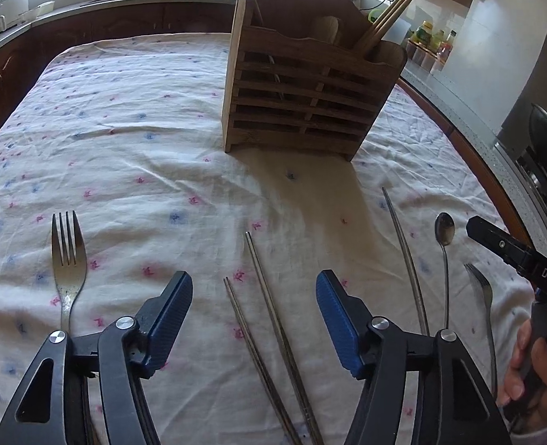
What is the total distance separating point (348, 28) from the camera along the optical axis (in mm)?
182

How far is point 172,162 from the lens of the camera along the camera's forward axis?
190 millimetres

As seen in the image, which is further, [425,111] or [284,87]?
[425,111]

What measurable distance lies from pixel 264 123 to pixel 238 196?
0.07 m

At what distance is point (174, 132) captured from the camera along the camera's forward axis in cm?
21.5

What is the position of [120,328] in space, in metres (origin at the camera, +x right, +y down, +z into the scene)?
(-0.049, 0.036, 0.066)

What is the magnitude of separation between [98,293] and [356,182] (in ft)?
0.79

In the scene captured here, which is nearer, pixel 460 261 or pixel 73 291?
pixel 73 291

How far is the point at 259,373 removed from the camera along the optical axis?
0.12m

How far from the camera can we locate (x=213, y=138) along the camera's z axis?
0.22 meters

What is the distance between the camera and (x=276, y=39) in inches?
5.50

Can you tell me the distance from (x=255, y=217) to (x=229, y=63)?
0.452ft

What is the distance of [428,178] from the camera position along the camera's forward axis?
295 mm

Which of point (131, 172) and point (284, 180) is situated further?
point (284, 180)

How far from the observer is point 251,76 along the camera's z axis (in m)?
0.16

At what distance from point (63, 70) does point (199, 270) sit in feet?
1.42

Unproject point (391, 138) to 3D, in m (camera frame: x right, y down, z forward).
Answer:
(0.176, -0.120, 0.325)

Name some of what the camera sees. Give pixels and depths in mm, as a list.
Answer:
- slatted wooden holder [305, 98]: 189 mm
- fork [68, 265]: 121 mm
